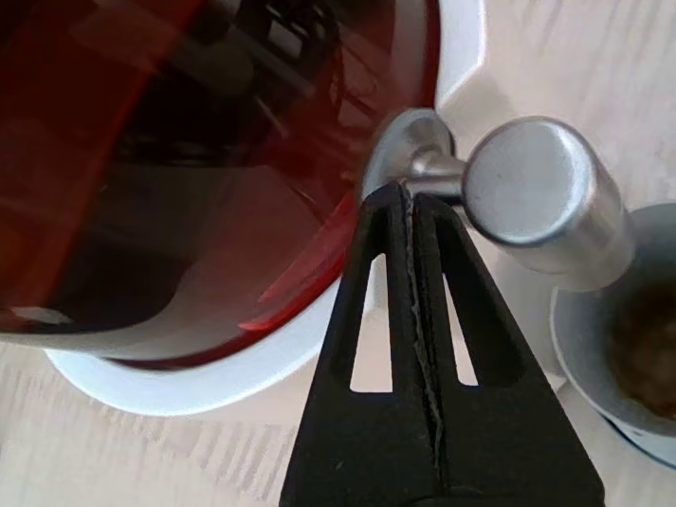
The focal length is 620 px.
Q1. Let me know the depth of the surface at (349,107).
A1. 6.0 inches or so.

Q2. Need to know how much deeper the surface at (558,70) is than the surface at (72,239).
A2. I'd say 10.9 inches.

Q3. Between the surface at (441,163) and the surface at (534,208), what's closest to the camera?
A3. The surface at (534,208) is nearer the lens.

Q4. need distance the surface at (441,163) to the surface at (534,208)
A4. Estimated: 1.1 inches.

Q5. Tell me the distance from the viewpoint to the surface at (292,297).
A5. Around 6.7 inches.

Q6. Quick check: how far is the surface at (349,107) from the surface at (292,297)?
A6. The distance is about 2.1 inches.

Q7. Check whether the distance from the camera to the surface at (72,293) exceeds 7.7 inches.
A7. nope

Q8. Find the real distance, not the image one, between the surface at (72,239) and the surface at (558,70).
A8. I get 14.3 inches.

